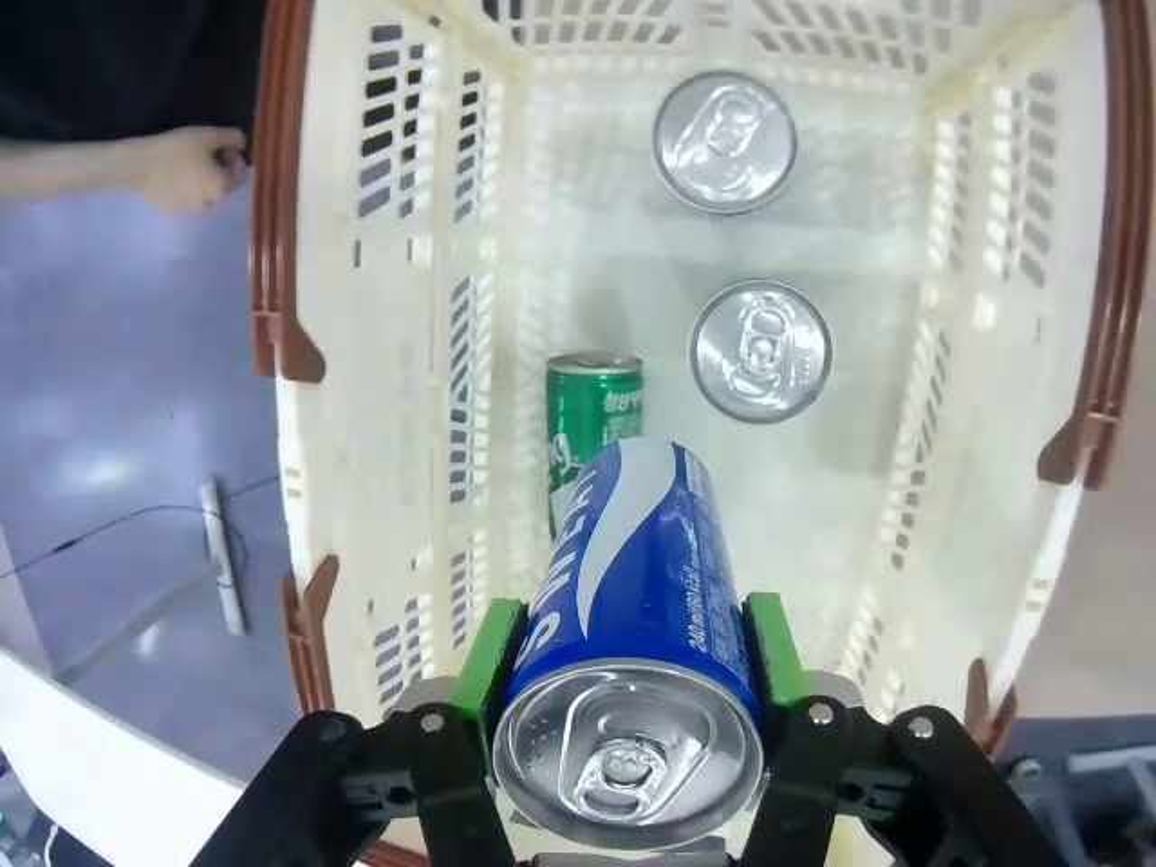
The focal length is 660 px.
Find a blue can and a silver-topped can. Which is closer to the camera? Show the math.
Blue can: at (631, 615), depth ≈ 11.1 cm
Silver-topped can: at (763, 351), depth ≈ 22.0 cm
Compare the depths: 11.1 < 22.0
Answer: blue can
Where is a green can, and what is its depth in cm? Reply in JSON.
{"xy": [593, 419], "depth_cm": 32.5}
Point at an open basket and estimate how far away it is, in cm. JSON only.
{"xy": [289, 270], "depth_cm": 18.0}
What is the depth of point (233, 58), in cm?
45.1
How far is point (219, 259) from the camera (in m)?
1.395
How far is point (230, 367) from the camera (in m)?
1.482
